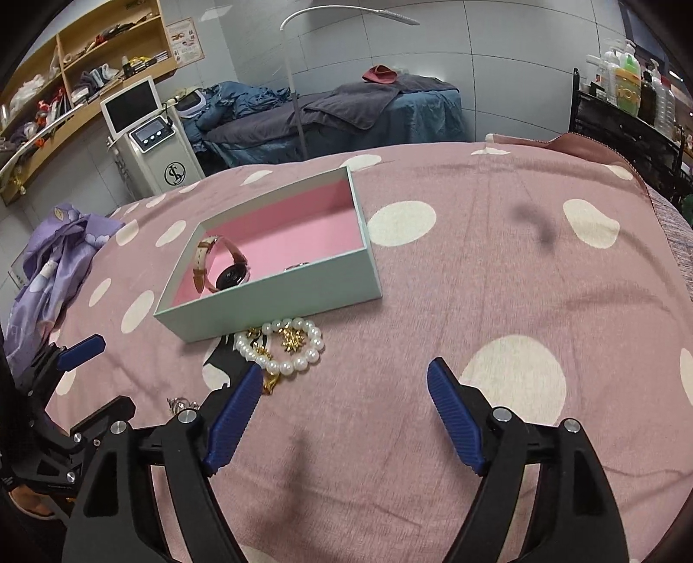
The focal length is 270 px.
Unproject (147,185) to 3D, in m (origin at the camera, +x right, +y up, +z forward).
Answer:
(-1.071, 0.574, 1.053)

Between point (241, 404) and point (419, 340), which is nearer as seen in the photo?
point (241, 404)

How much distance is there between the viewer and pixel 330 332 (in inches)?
7.53

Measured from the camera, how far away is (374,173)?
327mm

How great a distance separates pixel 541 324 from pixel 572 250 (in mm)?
86

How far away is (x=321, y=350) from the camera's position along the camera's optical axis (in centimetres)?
18.3

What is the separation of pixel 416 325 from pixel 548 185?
235 millimetres

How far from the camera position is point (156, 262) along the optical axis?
347 mm

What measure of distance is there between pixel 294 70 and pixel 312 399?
7.203 ft

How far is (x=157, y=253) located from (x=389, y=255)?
384 millimetres

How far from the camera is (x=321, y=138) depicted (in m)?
0.792

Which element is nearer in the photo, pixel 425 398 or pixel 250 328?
pixel 425 398

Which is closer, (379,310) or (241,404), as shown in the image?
(241,404)

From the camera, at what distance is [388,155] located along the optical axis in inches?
14.47

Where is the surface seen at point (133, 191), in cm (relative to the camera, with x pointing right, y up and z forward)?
(-128.7, 61.0, 113.7)

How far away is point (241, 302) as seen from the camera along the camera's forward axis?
18.9 centimetres

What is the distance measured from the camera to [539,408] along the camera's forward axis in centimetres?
10.6
